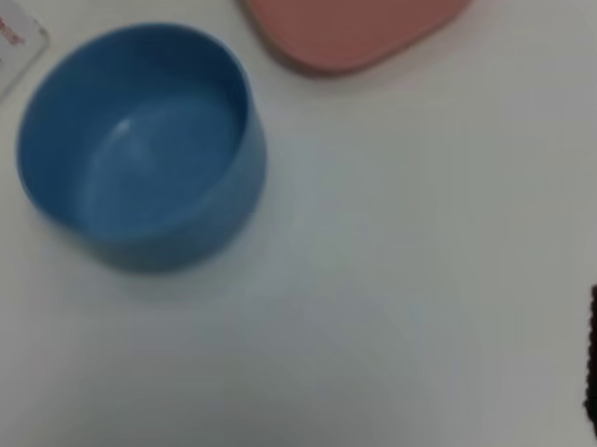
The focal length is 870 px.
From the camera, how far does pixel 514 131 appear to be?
0.42 meters

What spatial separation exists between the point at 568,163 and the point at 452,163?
53mm

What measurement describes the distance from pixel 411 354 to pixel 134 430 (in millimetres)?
123

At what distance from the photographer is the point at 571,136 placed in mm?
412

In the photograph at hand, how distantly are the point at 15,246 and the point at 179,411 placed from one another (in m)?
0.13

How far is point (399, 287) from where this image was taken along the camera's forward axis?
39.1 cm

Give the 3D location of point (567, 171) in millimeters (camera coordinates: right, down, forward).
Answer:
(124, -24, 403)

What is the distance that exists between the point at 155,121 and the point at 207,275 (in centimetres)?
9.1

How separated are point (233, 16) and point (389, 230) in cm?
16.8

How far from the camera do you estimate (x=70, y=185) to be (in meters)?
0.43

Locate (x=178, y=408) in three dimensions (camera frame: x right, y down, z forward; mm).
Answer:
(-52, 80, 383)

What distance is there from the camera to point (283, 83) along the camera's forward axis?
1.531 feet

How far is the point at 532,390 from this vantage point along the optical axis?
1.169 feet

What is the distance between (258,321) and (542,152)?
15.4 cm

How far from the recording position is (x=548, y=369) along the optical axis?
0.36 meters

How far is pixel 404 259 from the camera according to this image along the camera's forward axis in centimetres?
39.8

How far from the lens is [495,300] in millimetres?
379

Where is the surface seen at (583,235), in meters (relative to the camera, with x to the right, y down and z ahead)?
(0.125, 0.005, 0.386)
